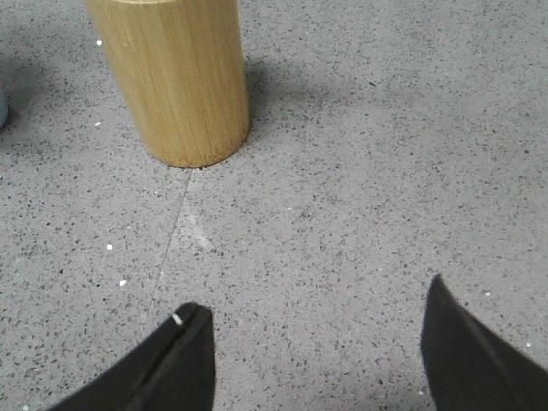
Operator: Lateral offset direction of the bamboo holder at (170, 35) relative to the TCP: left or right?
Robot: left
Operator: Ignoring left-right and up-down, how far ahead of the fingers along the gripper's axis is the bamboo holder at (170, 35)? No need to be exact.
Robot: 161 mm
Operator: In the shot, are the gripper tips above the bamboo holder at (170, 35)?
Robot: no
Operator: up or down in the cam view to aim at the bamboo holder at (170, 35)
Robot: up
